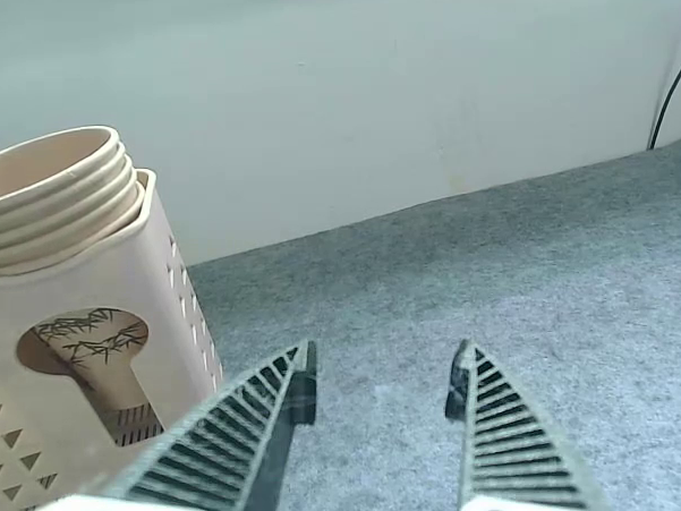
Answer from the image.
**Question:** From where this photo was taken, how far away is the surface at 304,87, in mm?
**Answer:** about 436 mm

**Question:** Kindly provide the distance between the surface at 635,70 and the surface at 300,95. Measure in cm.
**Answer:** about 32.8 cm

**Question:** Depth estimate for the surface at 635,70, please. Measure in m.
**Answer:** about 0.495 m

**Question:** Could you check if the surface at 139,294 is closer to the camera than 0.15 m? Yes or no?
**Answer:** no

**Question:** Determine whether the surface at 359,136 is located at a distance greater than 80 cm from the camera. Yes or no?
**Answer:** no

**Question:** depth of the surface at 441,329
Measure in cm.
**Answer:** about 35.3 cm

